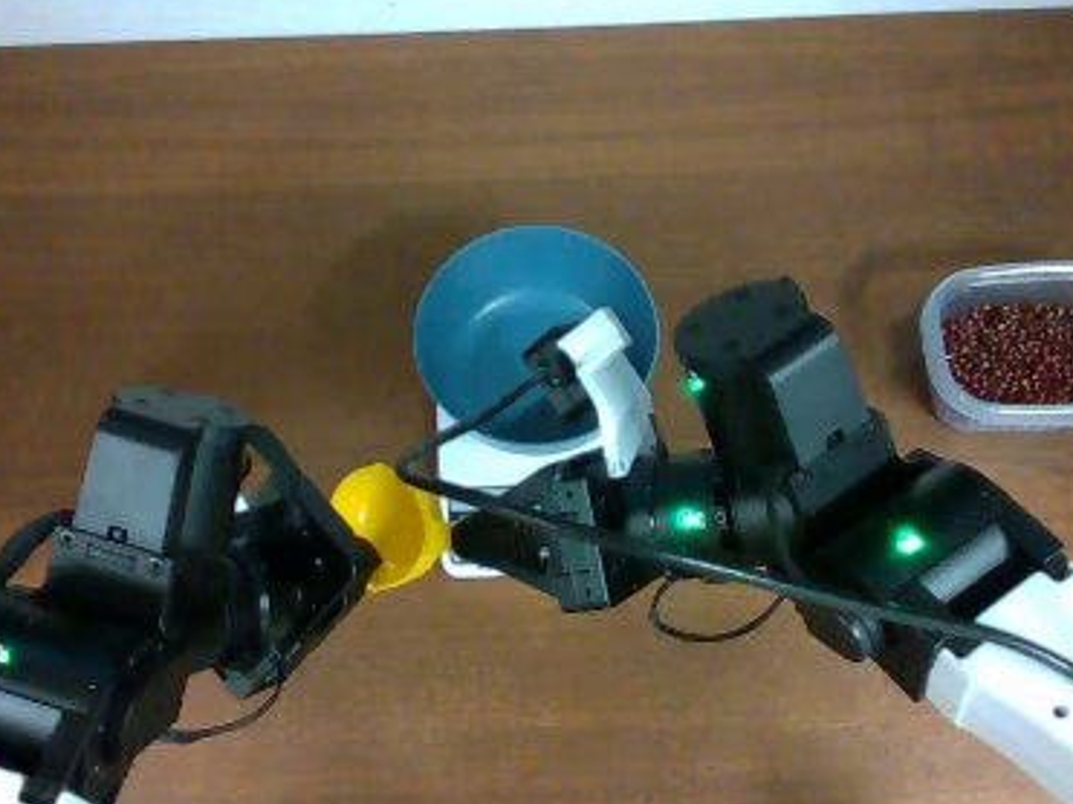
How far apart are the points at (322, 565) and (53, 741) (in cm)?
18.5
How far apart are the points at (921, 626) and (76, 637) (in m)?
0.305
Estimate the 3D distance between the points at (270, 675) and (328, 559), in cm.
7.2
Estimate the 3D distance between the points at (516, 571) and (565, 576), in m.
0.053
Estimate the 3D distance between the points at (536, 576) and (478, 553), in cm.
3.8
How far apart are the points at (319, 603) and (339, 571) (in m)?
0.020
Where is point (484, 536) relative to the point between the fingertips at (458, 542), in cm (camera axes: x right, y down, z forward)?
1.3, -0.3, -0.4
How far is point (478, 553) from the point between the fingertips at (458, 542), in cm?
1.7
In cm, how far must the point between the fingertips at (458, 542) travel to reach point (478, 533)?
1.9
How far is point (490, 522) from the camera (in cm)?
64.8
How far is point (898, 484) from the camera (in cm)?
54.9
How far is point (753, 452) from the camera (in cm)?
54.4
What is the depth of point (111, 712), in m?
0.471
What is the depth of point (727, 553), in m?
0.583
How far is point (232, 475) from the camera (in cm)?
54.4
